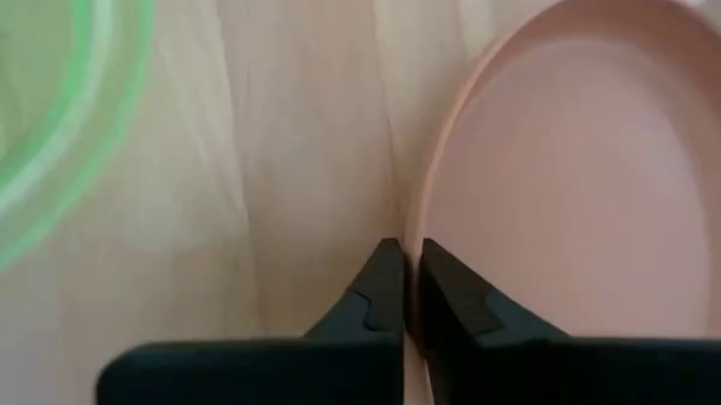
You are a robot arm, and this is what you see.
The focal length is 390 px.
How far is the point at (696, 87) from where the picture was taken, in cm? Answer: 16.0
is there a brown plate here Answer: yes
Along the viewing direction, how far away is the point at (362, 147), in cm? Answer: 12.4
